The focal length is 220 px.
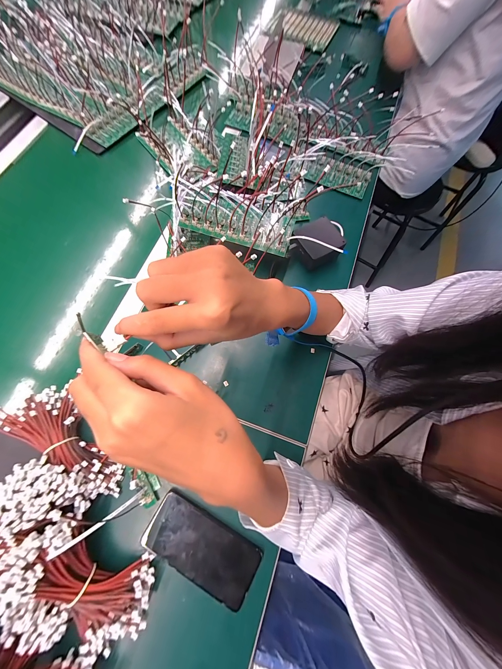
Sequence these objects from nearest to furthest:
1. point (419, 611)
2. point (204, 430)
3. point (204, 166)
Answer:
point (204, 430) < point (419, 611) < point (204, 166)

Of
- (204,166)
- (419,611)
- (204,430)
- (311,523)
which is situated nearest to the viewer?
(204,430)

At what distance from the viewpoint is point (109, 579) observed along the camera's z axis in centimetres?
27.2

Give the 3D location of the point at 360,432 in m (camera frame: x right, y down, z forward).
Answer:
(0.216, 0.192, 0.436)

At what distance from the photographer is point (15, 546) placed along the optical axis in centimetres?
24.5

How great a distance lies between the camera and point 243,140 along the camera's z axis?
50.0 centimetres

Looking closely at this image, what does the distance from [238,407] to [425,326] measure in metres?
0.280

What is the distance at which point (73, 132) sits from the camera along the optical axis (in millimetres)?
514

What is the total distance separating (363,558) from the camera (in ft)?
0.653

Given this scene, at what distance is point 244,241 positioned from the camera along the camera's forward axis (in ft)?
1.267

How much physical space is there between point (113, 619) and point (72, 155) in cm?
82.0

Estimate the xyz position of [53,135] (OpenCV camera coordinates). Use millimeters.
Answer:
(-463, -466, 520)

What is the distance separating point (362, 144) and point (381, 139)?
0.038 m

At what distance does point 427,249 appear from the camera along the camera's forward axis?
128.2 cm

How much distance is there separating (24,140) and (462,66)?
105.9cm

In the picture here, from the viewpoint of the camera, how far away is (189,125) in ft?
1.680

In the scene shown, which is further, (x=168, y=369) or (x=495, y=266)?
(x=495, y=266)

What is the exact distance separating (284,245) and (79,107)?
58.1 centimetres

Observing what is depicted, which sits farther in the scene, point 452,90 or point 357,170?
point 452,90

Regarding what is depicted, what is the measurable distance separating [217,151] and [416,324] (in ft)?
1.705

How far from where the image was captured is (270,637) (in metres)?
0.408

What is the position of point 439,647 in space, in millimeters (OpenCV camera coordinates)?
(121, 201, 142)

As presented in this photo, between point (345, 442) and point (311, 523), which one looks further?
point (345, 442)
